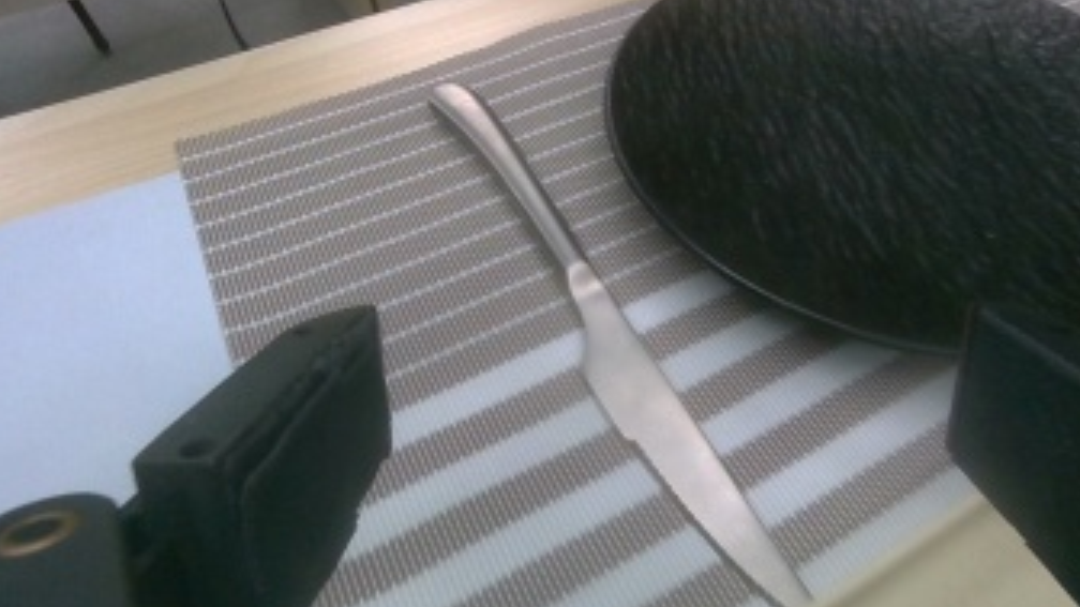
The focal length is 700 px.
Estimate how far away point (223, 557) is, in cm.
6.3
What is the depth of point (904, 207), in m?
0.234
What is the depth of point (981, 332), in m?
0.089
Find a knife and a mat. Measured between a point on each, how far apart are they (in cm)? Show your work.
Knife: at (628, 358), depth ≈ 21.1 cm
Mat: at (451, 473), depth ≈ 18.9 cm
Offset in the image plane ≈ 5.7 cm
Depth offset = 21.1 - 18.9 = 2.2 cm
Distance = √(offset in the image plane² + depth offset²) = √(5.7² + 2.2²) = 6.1 cm
